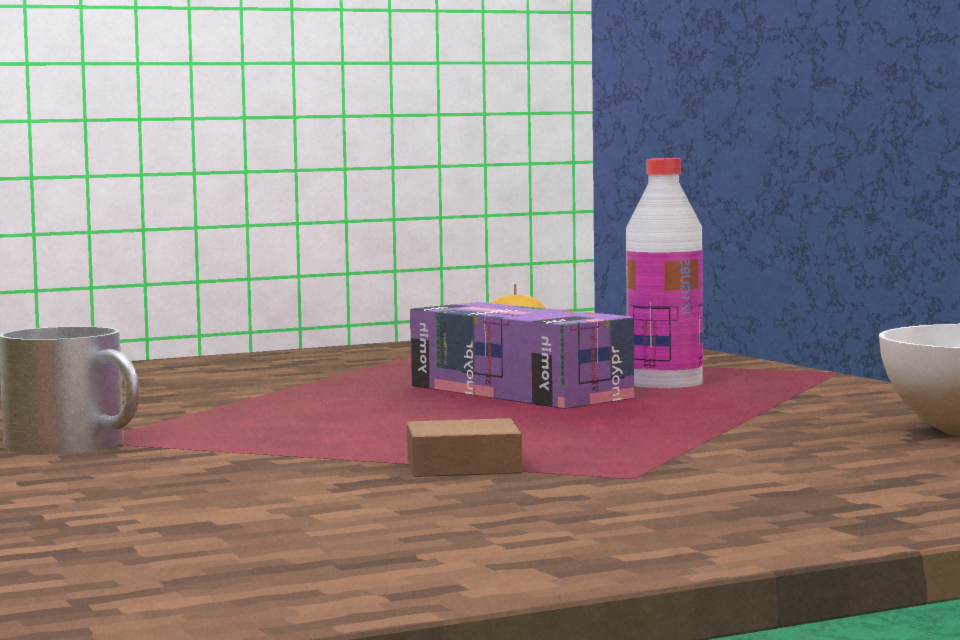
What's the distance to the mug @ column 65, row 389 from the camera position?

around 139cm

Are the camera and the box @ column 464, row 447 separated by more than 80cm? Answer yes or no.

yes

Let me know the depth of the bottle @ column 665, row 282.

around 166cm

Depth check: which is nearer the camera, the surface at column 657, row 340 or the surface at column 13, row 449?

the surface at column 13, row 449

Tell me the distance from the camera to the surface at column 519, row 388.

around 160cm

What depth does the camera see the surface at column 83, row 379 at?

around 139cm

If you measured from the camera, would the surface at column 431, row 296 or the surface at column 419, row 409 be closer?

the surface at column 419, row 409

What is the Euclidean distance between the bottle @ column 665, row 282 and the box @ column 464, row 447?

around 44cm

